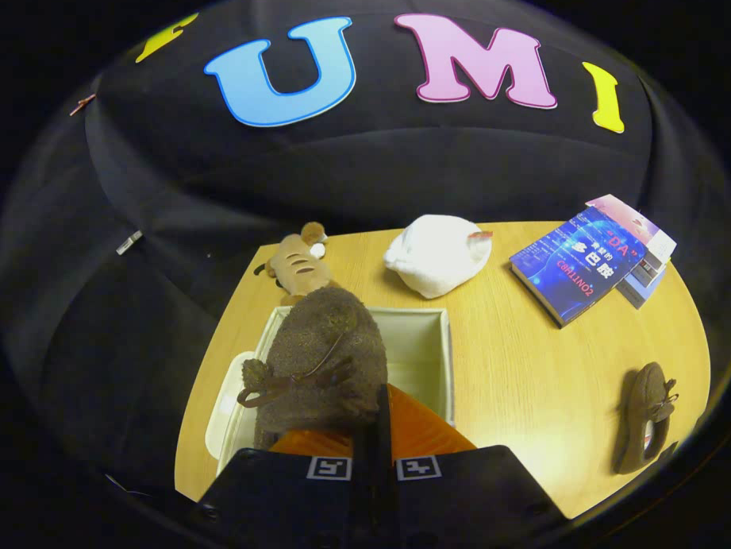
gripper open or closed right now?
Closed on an item
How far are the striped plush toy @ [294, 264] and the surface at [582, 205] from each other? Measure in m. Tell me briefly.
Straight-line distance, the striped plush toy @ [294, 264] to the surface at [582, 205]: 0.826 m.
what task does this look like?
Moving a shoe at the bin
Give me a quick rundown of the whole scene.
A gripper with orange fingers is holding a fuzzy brown shoe over a pale bin on a light wooden table. Around it are a tan plush toy, a white soft item, a blue book on top of other flat items, and another brown shoe on the right. Behind the table is a black cloth backdrop with large colorful letters.
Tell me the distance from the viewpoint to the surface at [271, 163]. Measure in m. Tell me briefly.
The estimated depth of the surface at [271, 163] from the camera is 0.535 m.
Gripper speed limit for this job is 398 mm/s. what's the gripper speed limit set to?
398 mm/s
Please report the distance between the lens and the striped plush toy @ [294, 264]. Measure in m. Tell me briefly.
The distance between the lens and the striped plush toy @ [294, 264] is 0.509 m.
